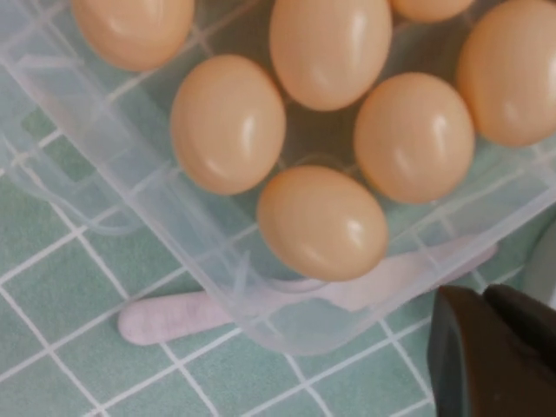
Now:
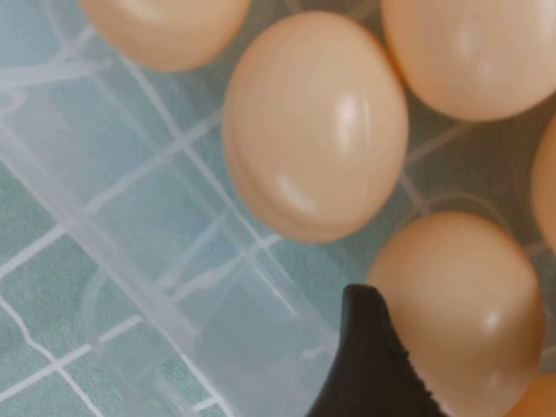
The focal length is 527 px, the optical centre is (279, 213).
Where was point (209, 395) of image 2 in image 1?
[70, 233]
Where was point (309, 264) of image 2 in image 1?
[145, 114]
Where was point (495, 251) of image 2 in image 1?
[252, 72]
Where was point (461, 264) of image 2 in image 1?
[230, 78]
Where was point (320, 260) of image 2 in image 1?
[152, 110]
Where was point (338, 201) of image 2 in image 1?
[148, 26]
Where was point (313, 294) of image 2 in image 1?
[148, 137]
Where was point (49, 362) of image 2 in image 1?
out of view
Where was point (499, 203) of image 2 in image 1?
[268, 63]
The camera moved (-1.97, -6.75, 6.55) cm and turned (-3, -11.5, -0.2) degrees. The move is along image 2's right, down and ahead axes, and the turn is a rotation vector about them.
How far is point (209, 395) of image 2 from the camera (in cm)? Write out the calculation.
Match in image 1: (70, 233)
Lens distortion: small
With the camera's turn undone = (70, 233) rotated by (3, 11.5, 0.2) degrees = (185, 204)
Parallax in y = 204 − 395 = -191 px
Pixels from centre = 204 − 213 = -9 px
Depth = (focal length × move down − pixels from centre × move ahead) / parallax = (527 × (-6.75) − (-9) × 6.55) / (-191) = (-3557.25 − (-58.95)) / (-191) = -3498.3 / (-191) = 18.3 cm
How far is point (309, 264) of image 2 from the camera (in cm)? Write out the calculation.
Match in image 1: (145, 114)
Lens distortion: small
With the camera's turn undone = (145, 114) rotated by (3, 11.5, 0.2) degrees = (253, 88)
Parallax in y = 88 − 264 = -176 px
Pixels from centre = 88 − 213 = -125 px
Depth = (focal length × move down − pixels from centre × move ahead) / parallax = (527 × (-6.75) − (-125) × 6.55) / (-176) = (-3557.25 − (-818.75)) / (-176) = -2738.5 / (-176) = 15.6 cm
